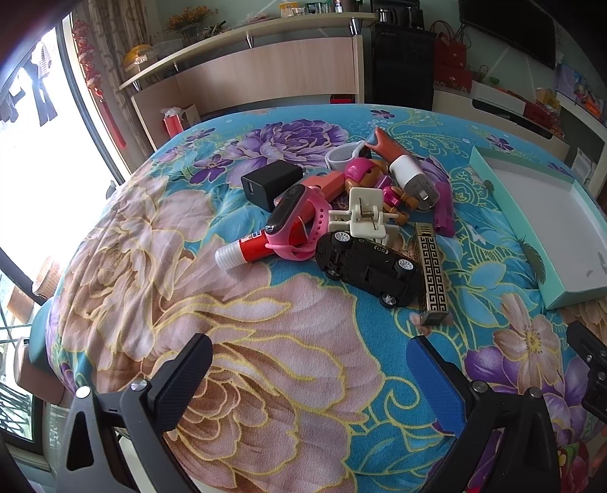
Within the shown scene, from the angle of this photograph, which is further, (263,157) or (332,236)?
(263,157)

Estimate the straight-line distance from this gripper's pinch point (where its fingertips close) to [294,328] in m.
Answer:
0.02

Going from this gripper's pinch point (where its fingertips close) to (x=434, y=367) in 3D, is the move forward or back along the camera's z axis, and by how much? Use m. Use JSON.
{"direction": "back", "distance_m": 0.052}

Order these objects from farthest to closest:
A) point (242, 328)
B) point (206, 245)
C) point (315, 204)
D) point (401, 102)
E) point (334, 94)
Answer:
point (334, 94) > point (401, 102) > point (206, 245) > point (315, 204) > point (242, 328)

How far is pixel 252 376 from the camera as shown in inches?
5.27

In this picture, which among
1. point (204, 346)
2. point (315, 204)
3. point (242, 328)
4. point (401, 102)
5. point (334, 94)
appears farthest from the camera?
point (334, 94)

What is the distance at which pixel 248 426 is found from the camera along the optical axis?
4.53 inches

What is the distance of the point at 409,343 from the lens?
0.10 meters

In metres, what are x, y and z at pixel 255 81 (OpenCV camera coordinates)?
(-0.333, -1.187, 1.111)

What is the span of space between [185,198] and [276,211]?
17.1cm

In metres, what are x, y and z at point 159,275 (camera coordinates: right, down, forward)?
(-0.143, 0.008, 0.191)

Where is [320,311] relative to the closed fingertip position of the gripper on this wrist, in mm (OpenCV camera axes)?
(8, -5, 23)

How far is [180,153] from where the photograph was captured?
348 millimetres

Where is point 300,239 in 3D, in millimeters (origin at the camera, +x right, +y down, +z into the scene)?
(-6, -20, 171)

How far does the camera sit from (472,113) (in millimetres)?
898

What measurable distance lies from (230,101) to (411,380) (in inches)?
68.70

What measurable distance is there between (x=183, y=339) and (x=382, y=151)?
0.26m

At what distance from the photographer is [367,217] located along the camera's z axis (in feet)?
0.48

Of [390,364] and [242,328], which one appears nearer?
[390,364]

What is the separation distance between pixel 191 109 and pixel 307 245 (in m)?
1.44

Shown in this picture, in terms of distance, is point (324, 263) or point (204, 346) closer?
point (204, 346)

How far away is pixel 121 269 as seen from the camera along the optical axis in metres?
0.20

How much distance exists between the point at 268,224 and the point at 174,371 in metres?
0.11

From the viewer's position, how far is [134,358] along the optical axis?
0.15 metres

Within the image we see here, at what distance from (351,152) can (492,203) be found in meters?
0.19

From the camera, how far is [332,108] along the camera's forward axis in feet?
1.26

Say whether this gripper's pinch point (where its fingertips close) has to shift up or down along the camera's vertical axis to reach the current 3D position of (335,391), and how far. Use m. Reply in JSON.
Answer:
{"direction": "down", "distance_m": 0.039}
